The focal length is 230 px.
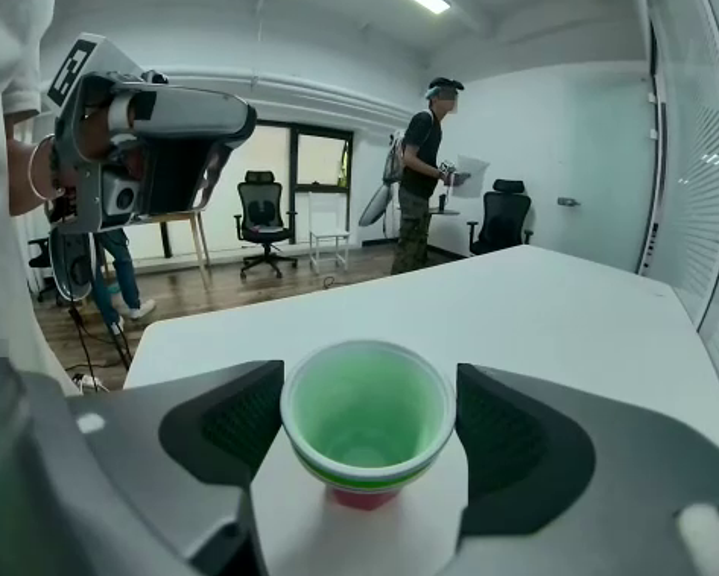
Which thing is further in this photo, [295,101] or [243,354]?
[295,101]

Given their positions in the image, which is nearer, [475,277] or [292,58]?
[475,277]

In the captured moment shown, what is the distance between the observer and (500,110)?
2.085 meters

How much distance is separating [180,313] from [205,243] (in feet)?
4.010

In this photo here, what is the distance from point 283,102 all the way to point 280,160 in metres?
0.843

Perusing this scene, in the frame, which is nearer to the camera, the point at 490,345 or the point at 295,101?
the point at 490,345

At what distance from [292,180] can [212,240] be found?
1439 millimetres

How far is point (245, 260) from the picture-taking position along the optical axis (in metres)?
2.733

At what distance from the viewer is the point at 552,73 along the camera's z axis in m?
1.398

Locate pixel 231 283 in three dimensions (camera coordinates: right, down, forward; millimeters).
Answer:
(-1369, -25, 2335)

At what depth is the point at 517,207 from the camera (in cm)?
215.6

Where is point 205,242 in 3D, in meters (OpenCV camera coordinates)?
(-1.940, -0.528, 2.599)

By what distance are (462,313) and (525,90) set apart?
3210 mm

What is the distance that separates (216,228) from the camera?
9.396 feet

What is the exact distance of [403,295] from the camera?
43.6cm

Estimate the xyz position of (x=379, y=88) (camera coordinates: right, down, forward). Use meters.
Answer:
(0.268, -2.959, 2.707)

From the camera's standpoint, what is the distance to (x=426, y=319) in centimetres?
35.6

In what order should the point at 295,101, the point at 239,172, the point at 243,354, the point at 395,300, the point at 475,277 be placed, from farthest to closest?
the point at 239,172 → the point at 295,101 → the point at 475,277 → the point at 395,300 → the point at 243,354

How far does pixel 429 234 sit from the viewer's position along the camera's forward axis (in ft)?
12.122

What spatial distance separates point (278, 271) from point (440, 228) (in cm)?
251.3

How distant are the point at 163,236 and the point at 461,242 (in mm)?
4187

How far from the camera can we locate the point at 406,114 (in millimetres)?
2719

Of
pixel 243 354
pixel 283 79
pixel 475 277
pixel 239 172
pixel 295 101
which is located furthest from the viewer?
pixel 239 172
